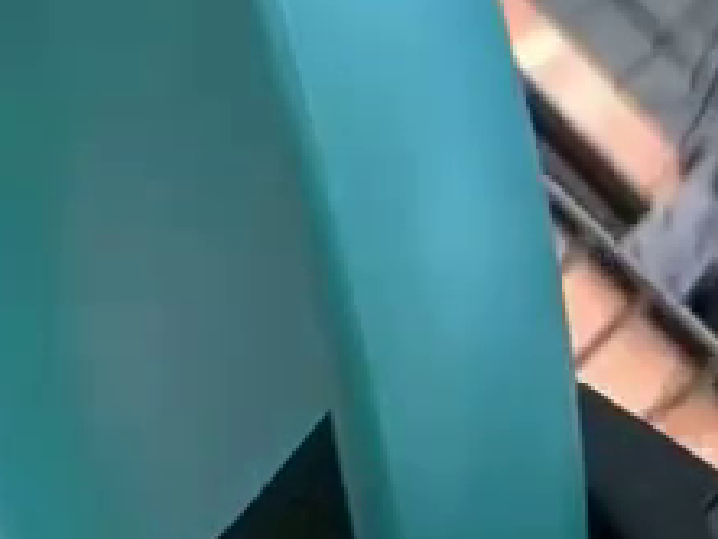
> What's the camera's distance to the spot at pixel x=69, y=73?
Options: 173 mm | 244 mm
173 mm
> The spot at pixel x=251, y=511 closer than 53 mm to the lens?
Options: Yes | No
No
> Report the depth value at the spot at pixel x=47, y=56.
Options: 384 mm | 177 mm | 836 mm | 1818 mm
177 mm
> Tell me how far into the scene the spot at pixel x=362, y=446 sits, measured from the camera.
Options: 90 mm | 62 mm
62 mm
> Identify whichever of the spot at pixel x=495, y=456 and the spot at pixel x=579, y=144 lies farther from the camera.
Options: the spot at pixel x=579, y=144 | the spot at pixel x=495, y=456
the spot at pixel x=579, y=144
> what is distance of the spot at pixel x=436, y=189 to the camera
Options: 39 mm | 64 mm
64 mm
